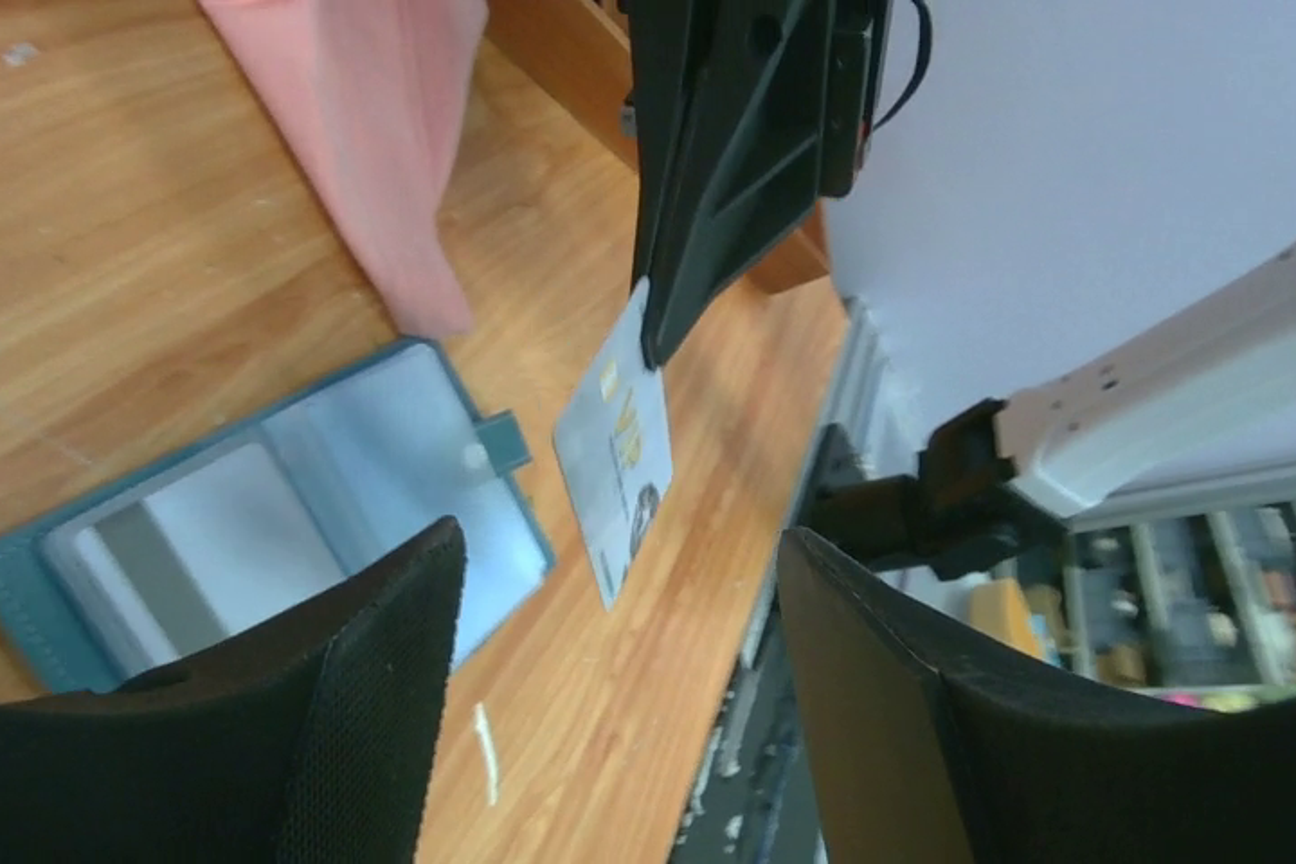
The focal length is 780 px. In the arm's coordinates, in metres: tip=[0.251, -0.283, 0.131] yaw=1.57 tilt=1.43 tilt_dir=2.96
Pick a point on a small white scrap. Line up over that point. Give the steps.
Small white scrap: at (483, 729)
Spot straight below the gripper: (289, 624)
Offset right in the image ≈ 0.079 m
Offset up in the image ≈ -0.020 m
Image right, in the arm's axes = (cos(yaw), sin(yaw)) = (cos(1.57), sin(1.57)) = (0.001, 1.000)
Image up, in the arm's axes = (-sin(yaw), cos(yaw)) = (-1.000, 0.001)
Move = offset right × image right + offset up × image up = 0.079 × (0.001, 1.000) + (-0.020) × (-1.000, 0.001) = (0.020, 0.079) m
New position = tip + move = (0.251, -0.283) + (0.020, 0.079) = (0.271, -0.204) m
Distance to move = √(0.020² + 0.079²) = 0.081 m
Lined up before moving (within 0.02 m)? 0.081 ≥ 0.02, so no
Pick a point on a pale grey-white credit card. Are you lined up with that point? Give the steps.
Pale grey-white credit card: at (611, 427)
Spot straight below the gripper: (289, 624)
Offset right in the image ≈ 0.021 m
Offset up in the image ≈ 0.040 m
Image right, in the arm's axes = (cos(yaw), sin(yaw)) = (cos(1.57), sin(1.57)) = (0.001, 1.000)
Image up, in the arm's axes = (-sin(yaw), cos(yaw)) = (-1.000, 0.001)
Move = offset right × image right + offset up × image up = 0.021 × (0.001, 1.000) + 0.040 × (-1.000, 0.001) = (-0.040, 0.021) m
New position = tip + move = (0.251, -0.283) + (-0.040, 0.021) = (0.211, -0.262) m
Distance to move = √((-0.040)² + 0.021²) = 0.045 m
Lined up (within 0.02 m)? 0.045 ≥ 0.02, so no
